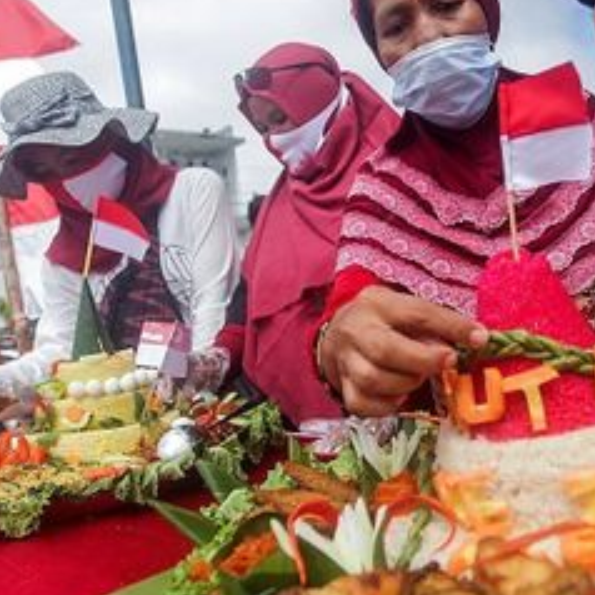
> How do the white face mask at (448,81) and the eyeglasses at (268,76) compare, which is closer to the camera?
The white face mask
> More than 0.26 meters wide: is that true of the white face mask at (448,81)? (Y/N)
N
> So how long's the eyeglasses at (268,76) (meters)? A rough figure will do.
0.2 meters
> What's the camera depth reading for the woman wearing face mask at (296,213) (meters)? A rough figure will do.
2.3 meters
